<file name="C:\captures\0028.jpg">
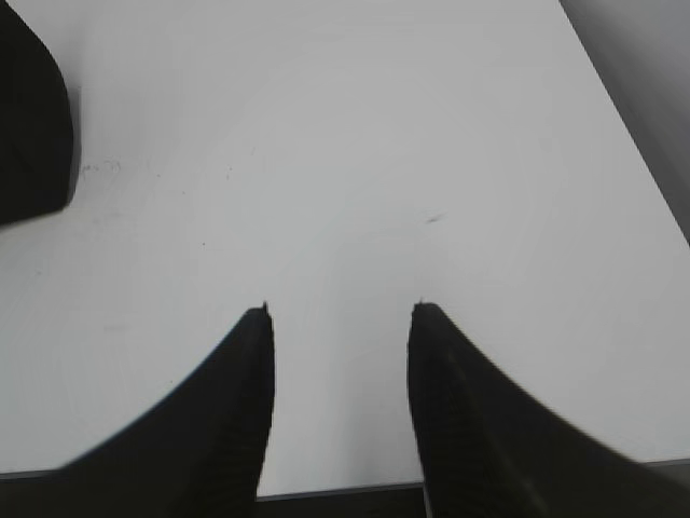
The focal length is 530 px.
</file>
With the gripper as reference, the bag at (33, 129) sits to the left.
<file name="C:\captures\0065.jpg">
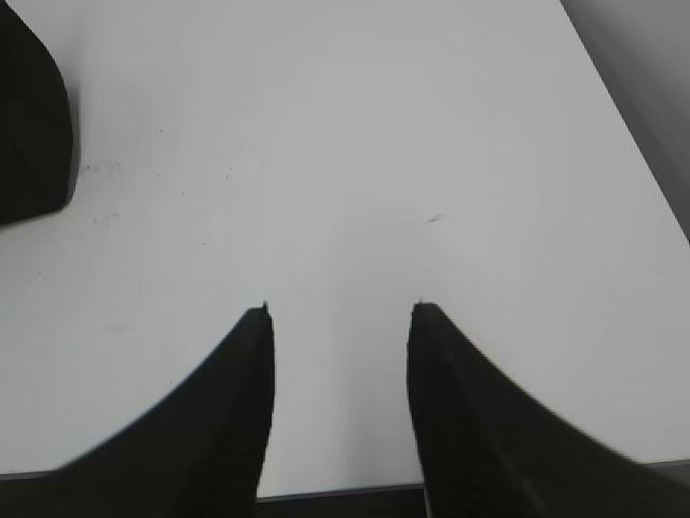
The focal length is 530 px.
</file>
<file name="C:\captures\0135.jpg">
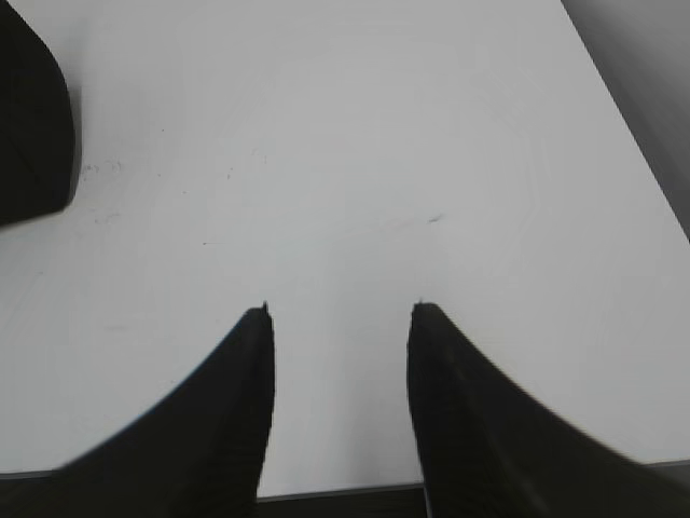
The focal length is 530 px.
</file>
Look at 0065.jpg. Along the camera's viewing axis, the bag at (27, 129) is 38.1 centimetres out.
